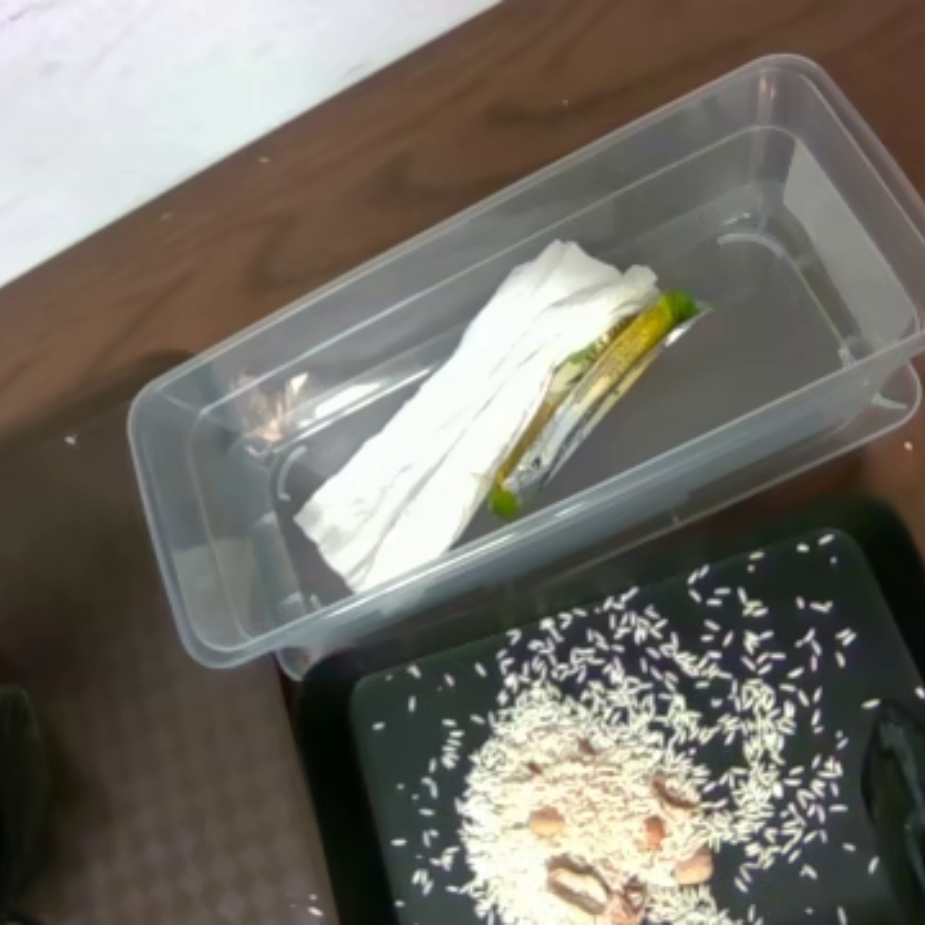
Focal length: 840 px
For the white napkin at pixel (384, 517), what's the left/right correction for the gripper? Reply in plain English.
The off-center distance of the white napkin at pixel (384, 517) from the gripper centerline is 30 mm to the left.
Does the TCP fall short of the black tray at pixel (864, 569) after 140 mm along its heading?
Yes
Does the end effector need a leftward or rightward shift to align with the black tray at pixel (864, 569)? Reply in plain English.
The black tray at pixel (864, 569) lies to the gripper's right.
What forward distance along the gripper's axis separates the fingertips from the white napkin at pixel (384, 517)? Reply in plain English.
Looking down the gripper's axis, the fingertips are behind the white napkin at pixel (384, 517) by 287 mm.
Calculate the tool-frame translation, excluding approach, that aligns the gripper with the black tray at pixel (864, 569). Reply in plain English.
In gripper coordinates, pointing the fingers straight at the black tray at pixel (864, 569) calls for a shift of 180 mm to the right and 120 mm down.
